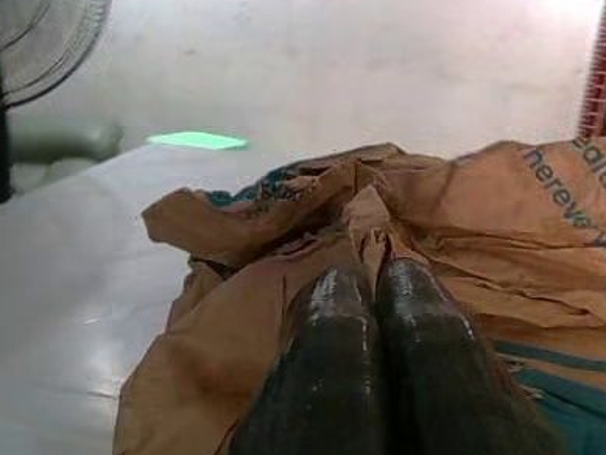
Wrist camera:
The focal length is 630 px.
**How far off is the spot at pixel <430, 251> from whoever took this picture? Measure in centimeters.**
12.7 centimeters

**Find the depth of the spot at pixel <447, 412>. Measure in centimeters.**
6.1 centimeters

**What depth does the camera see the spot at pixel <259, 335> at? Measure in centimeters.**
10.9 centimeters

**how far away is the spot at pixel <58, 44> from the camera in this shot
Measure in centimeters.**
88.6 centimeters

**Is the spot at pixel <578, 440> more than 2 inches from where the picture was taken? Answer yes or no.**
Yes

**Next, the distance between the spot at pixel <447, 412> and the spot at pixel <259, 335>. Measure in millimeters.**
52 millimeters

